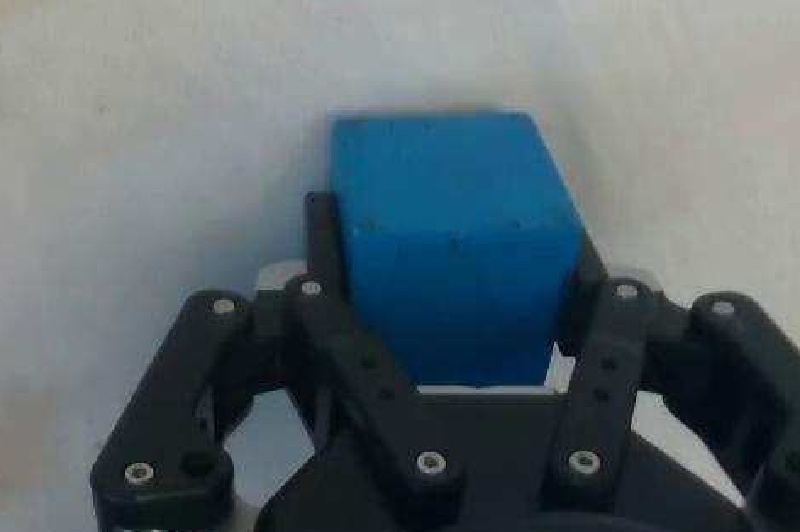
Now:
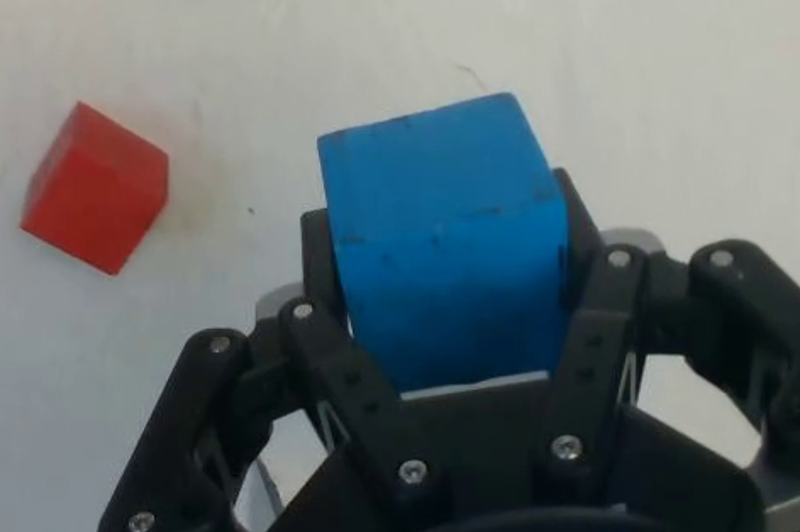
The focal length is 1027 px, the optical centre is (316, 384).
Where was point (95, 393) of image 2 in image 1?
out of view
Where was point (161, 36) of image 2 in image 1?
out of view
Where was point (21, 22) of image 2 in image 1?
out of view
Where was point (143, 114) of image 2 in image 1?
out of view
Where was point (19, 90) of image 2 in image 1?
out of view
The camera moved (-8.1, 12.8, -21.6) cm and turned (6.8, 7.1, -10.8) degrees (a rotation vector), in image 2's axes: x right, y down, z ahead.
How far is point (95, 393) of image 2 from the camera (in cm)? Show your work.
Same point in image 1: out of view, so can't triangulate
Estimated depth ≈ 58.4 cm
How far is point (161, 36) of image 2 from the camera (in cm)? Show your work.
Same point in image 1: out of view, so can't triangulate
Estimated depth ≈ 47.0 cm
